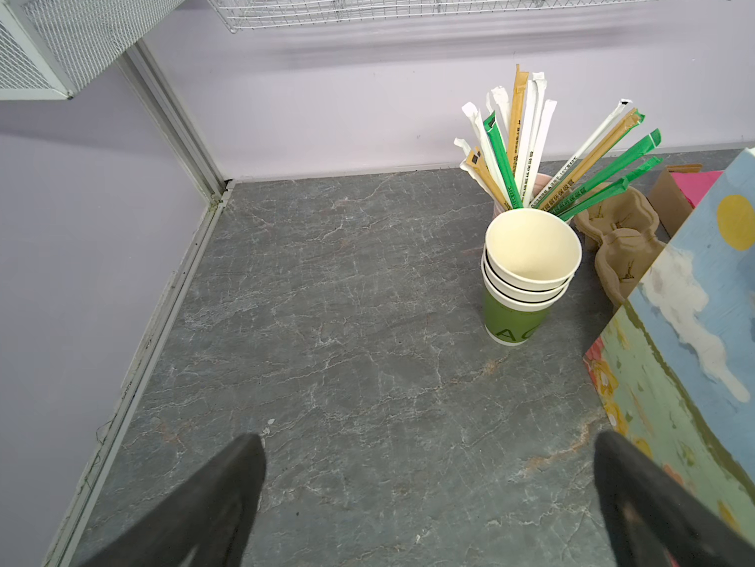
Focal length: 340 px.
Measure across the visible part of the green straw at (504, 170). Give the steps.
True size: about 9.7 cm
Edge pixels: (488, 117), (516, 208)
Apparent size = sqrt((516 - 488)^2 + (208 - 117)^2) = 95 px
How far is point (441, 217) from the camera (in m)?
0.550
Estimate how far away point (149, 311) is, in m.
0.503
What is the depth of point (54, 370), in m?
0.374
